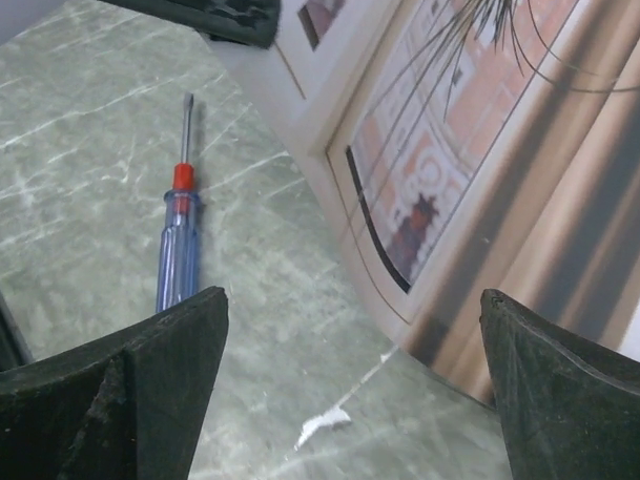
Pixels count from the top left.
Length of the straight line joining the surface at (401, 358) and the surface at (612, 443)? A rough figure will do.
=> Approximately 198 mm
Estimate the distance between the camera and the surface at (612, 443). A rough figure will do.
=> Approximately 62 mm
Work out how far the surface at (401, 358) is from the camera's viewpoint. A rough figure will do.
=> Approximately 256 mm
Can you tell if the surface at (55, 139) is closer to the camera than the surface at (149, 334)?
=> No
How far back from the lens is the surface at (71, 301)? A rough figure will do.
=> Approximately 336 mm
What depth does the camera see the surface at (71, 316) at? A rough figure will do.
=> Approximately 331 mm
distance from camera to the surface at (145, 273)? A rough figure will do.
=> Approximately 330 mm
